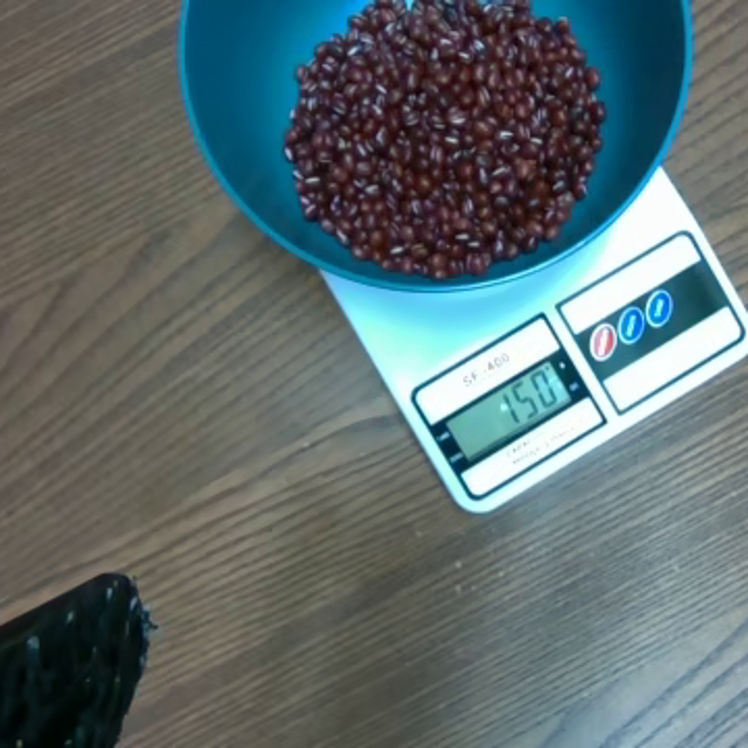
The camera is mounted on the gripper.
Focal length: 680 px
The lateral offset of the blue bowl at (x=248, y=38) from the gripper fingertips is 8 centimetres to the left.
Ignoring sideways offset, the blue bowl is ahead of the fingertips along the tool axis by 21 centimetres.
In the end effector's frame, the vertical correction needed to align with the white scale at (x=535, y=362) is 5 centimetres down.
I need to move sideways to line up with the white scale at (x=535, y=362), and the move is 3 centimetres to the right.
